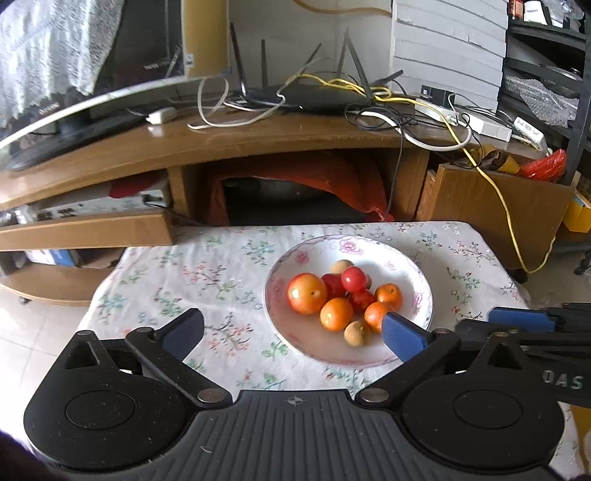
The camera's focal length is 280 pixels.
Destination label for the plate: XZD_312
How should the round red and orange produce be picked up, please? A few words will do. Grip gently, without squeezing.
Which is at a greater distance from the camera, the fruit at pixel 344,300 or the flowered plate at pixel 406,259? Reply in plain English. the flowered plate
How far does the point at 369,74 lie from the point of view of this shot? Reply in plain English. It's roughly 614 mm from the lens.
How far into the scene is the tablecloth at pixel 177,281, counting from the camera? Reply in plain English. The depth is 332 mm.
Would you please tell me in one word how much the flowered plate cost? Unknown
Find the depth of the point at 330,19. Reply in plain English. The depth is 519 mm.
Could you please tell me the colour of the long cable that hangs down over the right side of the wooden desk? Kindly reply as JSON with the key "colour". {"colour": "yellow"}
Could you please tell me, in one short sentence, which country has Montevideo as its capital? Montevideo is the capital of Uruguay.
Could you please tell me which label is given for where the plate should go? The plate should go to XZD_312.
